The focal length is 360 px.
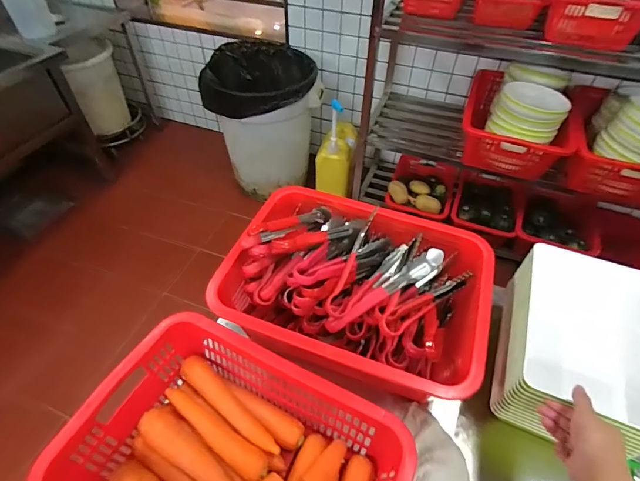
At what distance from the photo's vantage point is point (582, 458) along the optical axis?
0.42 metres

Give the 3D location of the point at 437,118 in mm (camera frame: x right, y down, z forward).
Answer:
(602, -627, 1870)

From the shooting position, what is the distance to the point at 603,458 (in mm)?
402

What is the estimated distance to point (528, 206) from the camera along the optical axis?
1622 millimetres

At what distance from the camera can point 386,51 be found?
5.531 feet

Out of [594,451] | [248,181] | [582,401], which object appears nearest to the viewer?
[594,451]

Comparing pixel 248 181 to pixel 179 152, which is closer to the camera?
pixel 248 181

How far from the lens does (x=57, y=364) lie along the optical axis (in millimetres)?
1668

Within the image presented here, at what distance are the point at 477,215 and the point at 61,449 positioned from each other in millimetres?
1664

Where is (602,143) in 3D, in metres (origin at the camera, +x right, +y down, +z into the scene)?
(1.007, -0.347, 1.298)

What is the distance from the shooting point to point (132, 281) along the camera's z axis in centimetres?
206.0

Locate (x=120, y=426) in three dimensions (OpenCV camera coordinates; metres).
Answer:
(-0.326, 0.303, 0.593)

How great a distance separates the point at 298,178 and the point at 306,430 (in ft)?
5.06

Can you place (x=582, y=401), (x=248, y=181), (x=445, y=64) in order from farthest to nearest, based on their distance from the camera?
(x=248, y=181), (x=445, y=64), (x=582, y=401)

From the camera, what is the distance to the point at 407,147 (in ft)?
6.60

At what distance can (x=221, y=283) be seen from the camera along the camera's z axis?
65.6 centimetres

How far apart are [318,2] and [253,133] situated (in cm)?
68.4

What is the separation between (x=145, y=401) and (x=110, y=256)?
5.581ft

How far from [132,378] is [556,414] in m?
0.64

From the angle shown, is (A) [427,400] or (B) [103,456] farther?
(A) [427,400]

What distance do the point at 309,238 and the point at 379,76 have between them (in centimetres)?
139.6

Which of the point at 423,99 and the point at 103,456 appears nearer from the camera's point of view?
the point at 103,456

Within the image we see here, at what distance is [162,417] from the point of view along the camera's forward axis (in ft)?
1.91
